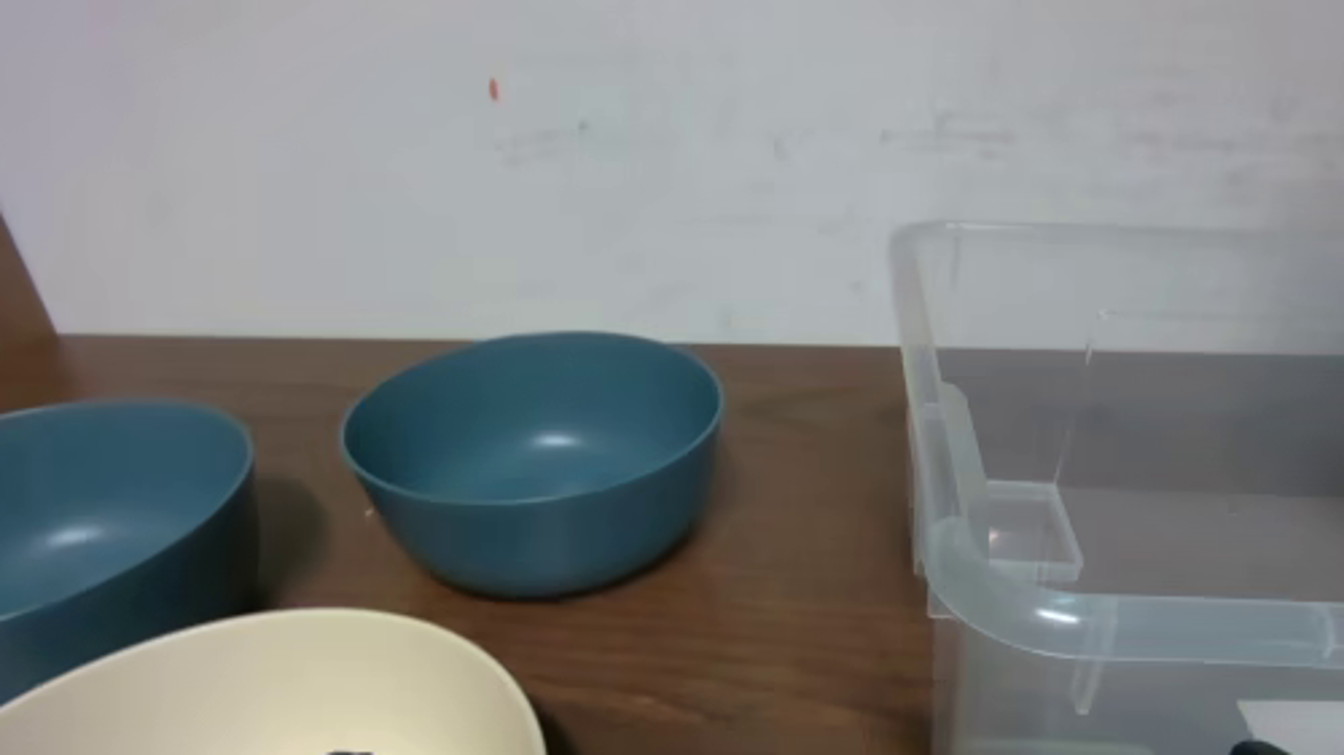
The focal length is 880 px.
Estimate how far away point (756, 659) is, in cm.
34.6
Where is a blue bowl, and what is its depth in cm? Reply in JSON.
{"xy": [533, 441], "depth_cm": 46.9}
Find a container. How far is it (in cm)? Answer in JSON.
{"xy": [1237, 552], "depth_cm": 39.7}
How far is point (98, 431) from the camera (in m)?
0.388
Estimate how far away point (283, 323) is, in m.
0.621
